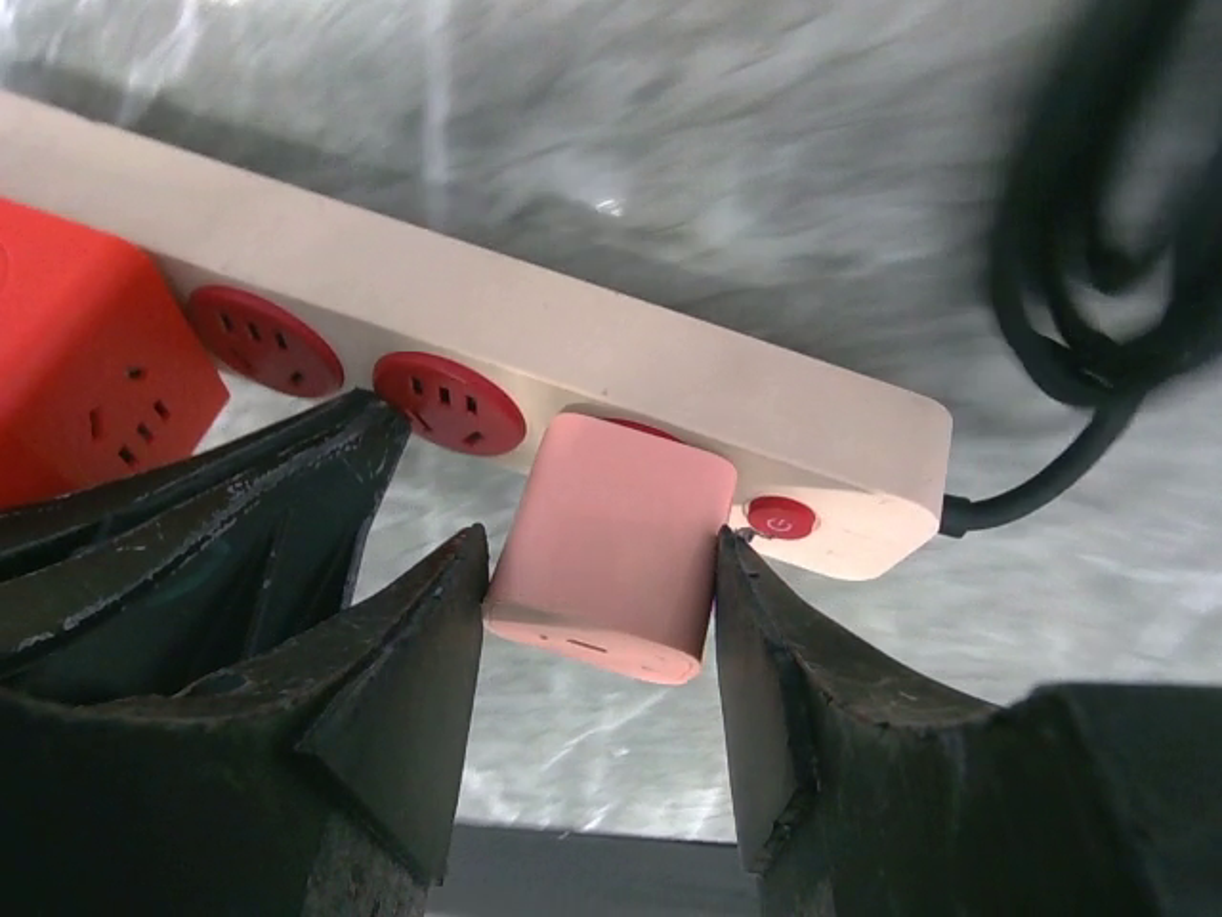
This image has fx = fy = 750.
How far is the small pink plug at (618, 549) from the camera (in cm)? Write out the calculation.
Physical size: about 4.6 cm
Endpoints: (584, 660), (654, 436)
Size in the image = sqrt((654 - 584)^2 + (660 - 436)^2) = 235 px
Depth = focal length * physical size / size in the image = 750 * 4.6 / 235 = 14.7 cm
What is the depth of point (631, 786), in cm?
33.6
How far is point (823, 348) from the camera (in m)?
0.188
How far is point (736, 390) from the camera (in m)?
0.155
